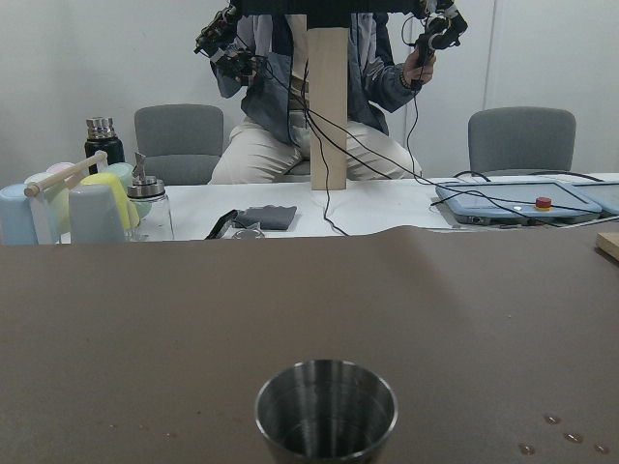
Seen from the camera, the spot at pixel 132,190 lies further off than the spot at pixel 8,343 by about 0.244 metres.
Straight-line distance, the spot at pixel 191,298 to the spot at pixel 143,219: 0.234 metres.
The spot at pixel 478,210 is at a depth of 0.921 metres.
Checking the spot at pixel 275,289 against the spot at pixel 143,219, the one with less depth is the spot at pixel 275,289.
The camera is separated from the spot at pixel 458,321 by 0.404 metres.
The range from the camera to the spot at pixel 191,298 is 0.454 metres.
